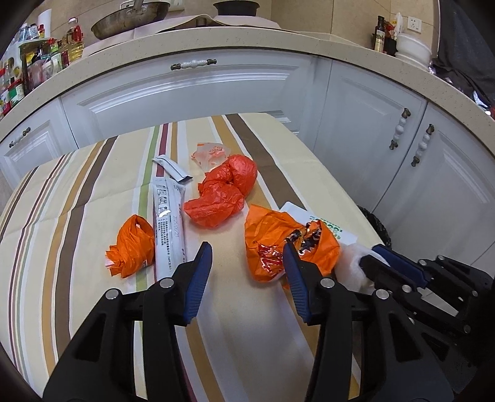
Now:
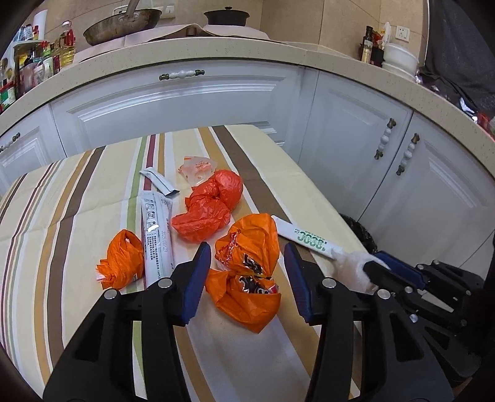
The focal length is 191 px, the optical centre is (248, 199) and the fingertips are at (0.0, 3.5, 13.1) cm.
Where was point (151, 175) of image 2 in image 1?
[164, 162]
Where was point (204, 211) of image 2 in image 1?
[217, 195]
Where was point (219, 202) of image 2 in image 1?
[233, 187]
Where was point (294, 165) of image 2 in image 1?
[309, 153]
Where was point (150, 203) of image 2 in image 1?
[162, 189]
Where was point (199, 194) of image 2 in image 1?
[212, 178]
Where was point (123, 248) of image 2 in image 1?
[133, 233]
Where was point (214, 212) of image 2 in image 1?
[227, 197]
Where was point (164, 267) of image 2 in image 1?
[175, 253]
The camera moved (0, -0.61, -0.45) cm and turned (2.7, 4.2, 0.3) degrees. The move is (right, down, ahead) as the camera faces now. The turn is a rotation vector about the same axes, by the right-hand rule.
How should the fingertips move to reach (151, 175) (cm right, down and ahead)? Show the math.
Match in image 1: (164, 162)
Lens distortion: too large to triangulate
Depth by eye ≈ 25.1 cm
Right of the camera ≈ -14.1 cm
Down from the camera ≈ -3.5 cm
Offset = (right, down, depth) - fingertips = (-14.1, -3.5, 25.1) - (0.0, 3.5, 13.1) = (-14.1, -7.0, 12.0) cm
Between the fingers? no
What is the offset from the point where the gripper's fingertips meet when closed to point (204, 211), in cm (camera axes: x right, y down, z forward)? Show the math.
Match in image 1: (217, 195)
Lens distortion: small
With the camera's turn undone = (217, 195) rotated by (-2.7, -4.2, -0.3) degrees = (202, 204)
Parallax in y = 204 - 211 = -7 px, too small to triangulate
Depth by eye ≈ 17.6 cm
Right of the camera = (x - centre x) · depth / focal length = (204 - 248) · 17.6 / 191 = -4.1 cm
Down from the camera = (y - centre y) · depth / focal length = (211 - 199) · 17.6 / 191 = 1.1 cm
Offset = (right, down, depth) - fingertips = (-4.1, 1.1, 17.6) - (0.0, 3.5, 13.1) = (-4.1, -2.4, 4.5) cm
Between the fingers? no
